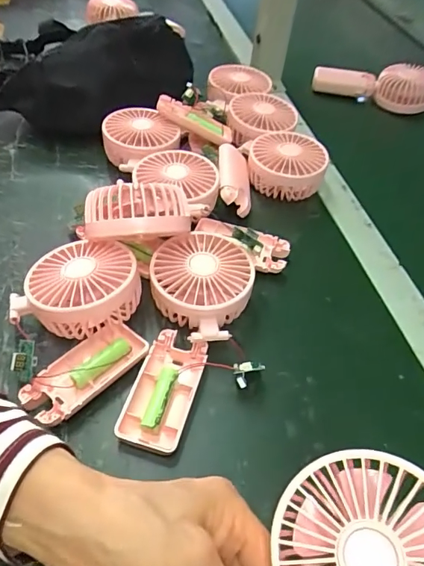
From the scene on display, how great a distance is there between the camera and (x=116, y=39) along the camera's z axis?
0.54 m

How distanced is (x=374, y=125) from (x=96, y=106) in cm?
47.3

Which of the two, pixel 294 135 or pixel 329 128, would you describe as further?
pixel 329 128

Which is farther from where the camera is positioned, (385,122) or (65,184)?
(385,122)

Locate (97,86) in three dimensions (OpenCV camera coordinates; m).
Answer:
(-0.136, -0.233, 0.525)

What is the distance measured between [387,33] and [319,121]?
58.0 cm

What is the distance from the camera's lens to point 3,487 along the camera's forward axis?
0.716 feet

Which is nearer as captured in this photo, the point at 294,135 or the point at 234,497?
the point at 234,497

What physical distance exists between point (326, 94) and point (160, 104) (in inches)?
12.22

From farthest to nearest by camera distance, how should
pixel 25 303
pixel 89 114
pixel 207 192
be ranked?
pixel 89 114, pixel 207 192, pixel 25 303

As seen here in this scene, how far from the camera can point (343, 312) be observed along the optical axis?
1.346 feet

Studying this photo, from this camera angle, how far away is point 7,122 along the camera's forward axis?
54.9 centimetres

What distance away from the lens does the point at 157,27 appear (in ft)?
1.99

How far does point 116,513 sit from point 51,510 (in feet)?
0.11

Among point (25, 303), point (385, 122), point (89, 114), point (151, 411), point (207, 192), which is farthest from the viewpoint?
point (385, 122)

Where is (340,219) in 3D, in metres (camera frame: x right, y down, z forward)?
(0.147, -0.073, 0.506)

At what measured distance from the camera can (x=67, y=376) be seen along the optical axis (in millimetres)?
330

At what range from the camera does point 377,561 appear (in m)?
0.19

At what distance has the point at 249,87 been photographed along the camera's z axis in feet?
1.93

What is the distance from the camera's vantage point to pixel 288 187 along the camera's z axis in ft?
1.59

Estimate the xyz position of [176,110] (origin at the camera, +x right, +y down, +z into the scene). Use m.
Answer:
(-0.042, -0.202, 0.519)

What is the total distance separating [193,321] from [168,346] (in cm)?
2.9

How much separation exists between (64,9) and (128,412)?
0.77m
